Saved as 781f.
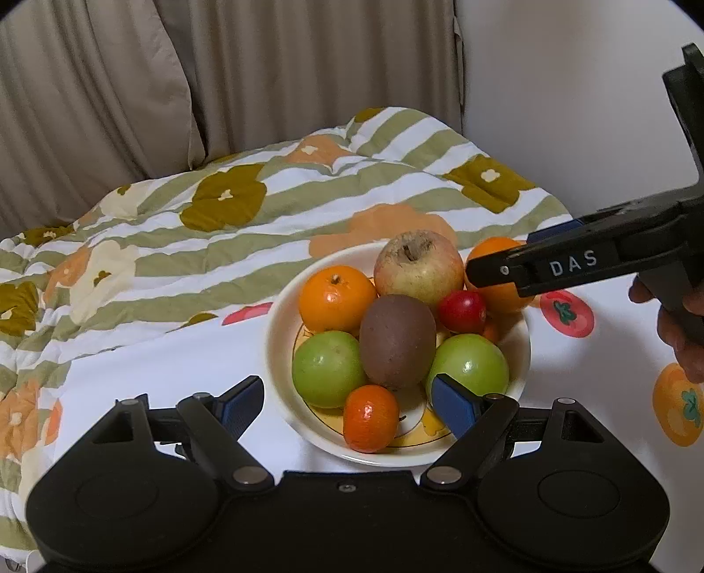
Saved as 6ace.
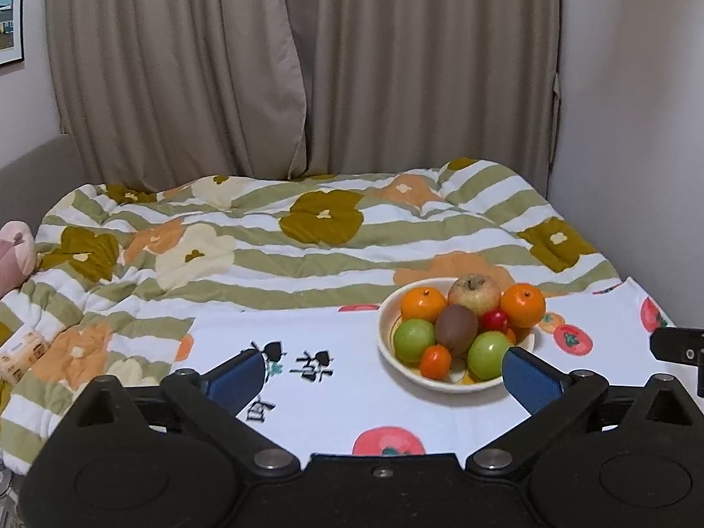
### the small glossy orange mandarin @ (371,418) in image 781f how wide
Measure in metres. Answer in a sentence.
I'd say 0.032 m.

